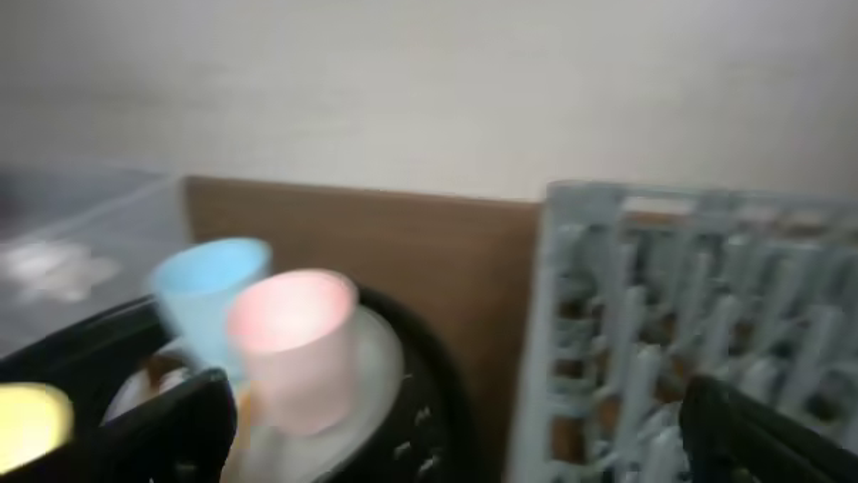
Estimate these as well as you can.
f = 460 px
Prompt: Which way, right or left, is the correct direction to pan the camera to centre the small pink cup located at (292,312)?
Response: left

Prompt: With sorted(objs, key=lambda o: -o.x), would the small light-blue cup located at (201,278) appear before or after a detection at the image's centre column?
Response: after

